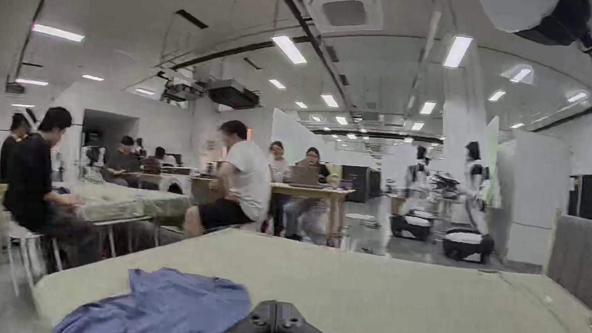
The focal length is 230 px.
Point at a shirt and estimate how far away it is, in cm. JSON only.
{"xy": [251, 183], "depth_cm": 177.1}
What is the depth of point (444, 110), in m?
4.71
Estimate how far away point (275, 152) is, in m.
3.07
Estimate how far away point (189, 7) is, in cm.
433.8
